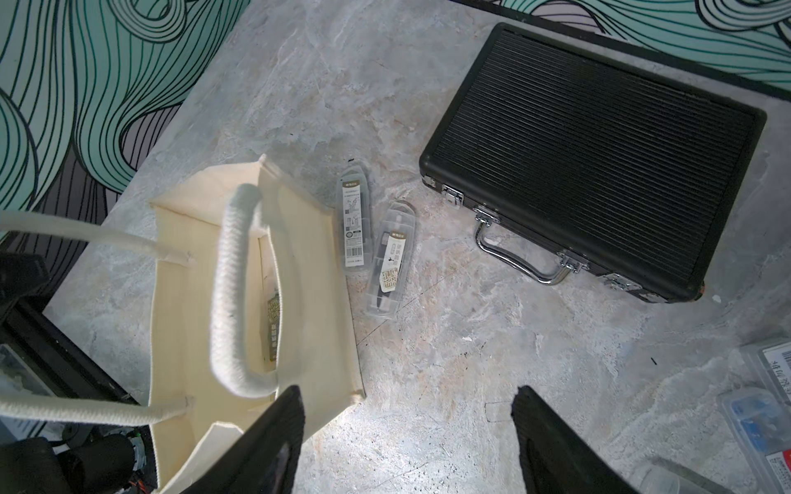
**What is the lateral distance, with direction, from the gripper tips to the black ribbed briefcase at (589, 153) in centimeters? A rough figure will do. Leave out the unit. Use signs: + is right.**
21

**To aim straight at the black ribbed briefcase at (589, 153), how far up or down in the gripper's frame should the gripper travel in centimeters? A rough figure will do. Leave out the unit. Positive means up.**
4

**What's the forward offset of the black ribbed briefcase at (589, 153) from the fingertips along the tool axis in centimeters? A rough figure will do. Leave out the unit.**
26

